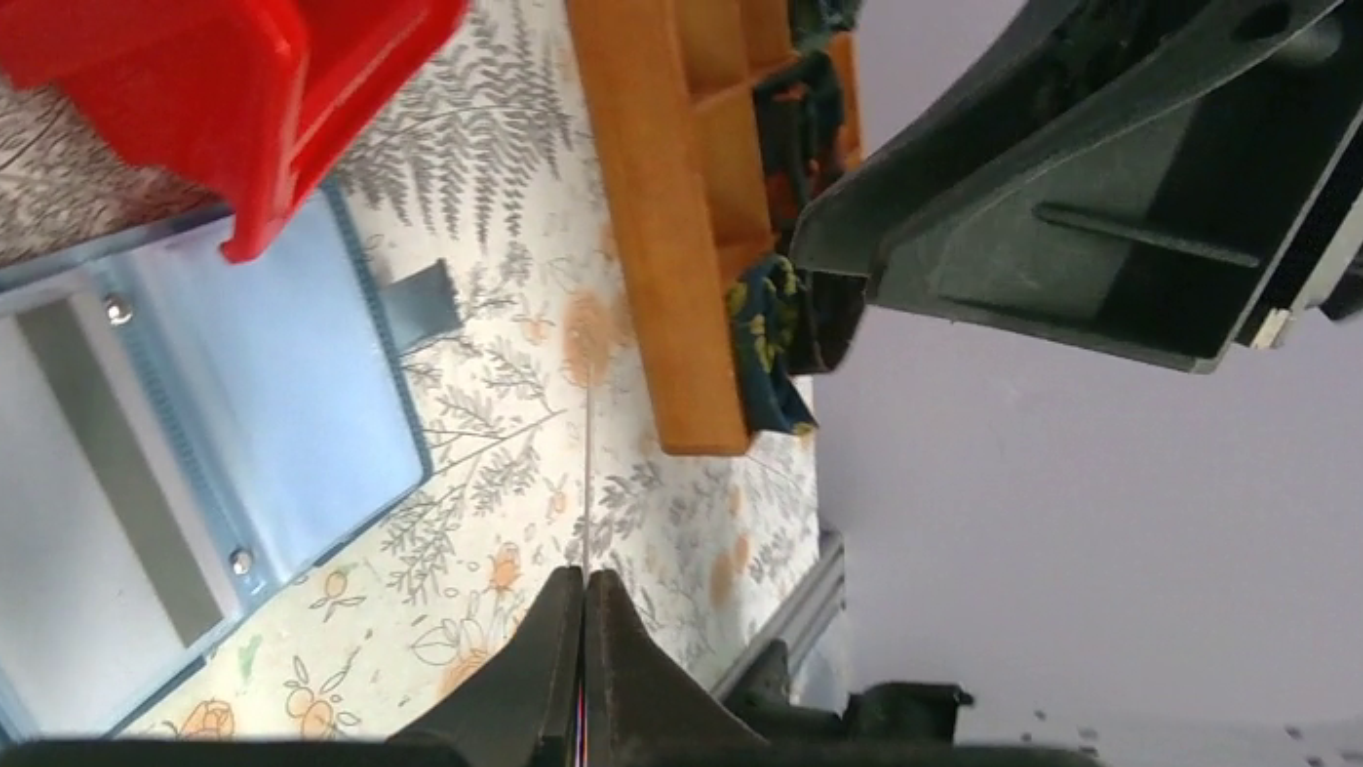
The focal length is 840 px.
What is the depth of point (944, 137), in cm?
18.2
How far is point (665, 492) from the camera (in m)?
0.473
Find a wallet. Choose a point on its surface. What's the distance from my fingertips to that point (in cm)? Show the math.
Where the fingertips would meet: pixel (587, 583), depth ≈ 14.9 cm
Wallet: pixel (92, 438), depth ≈ 18.4 cm
Ahead = object depth − fingertip depth = 18.4 − 14.9 = 3.5 cm
Right of the fingertips ≈ -11.0 cm
Down from the fingertips ≈ -2.7 cm
Total distance = √(ahead² + right² + down²) = √(3.5² + (-11.0)² + (-2.7)²) = 11.9 cm
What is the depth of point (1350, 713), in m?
0.650
